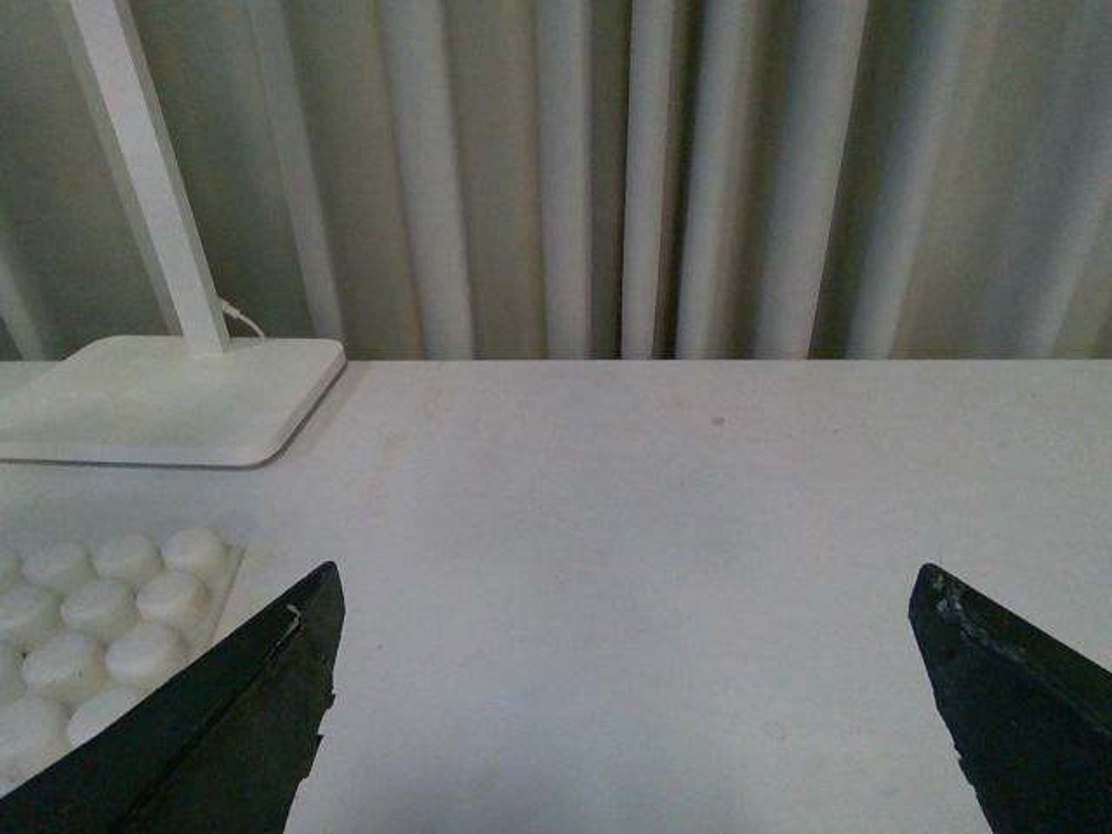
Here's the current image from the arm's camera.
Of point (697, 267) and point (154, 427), point (154, 427) is lower.
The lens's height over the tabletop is 245 millimetres.
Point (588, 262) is 70 millimetres above the tabletop.
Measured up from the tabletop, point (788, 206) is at 115 millimetres.
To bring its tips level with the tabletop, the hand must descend 174 millimetres.
